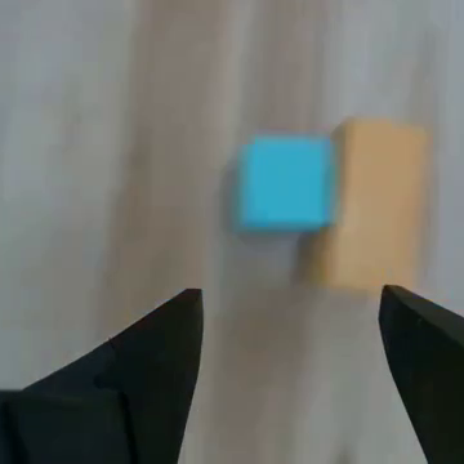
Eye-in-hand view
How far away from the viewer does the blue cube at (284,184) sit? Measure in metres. Close to 0.138 m.
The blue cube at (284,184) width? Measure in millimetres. About 33 mm, judging by the image.
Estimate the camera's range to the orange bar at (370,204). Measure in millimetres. It's about 142 mm away.
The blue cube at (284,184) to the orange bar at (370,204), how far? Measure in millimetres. 31 mm
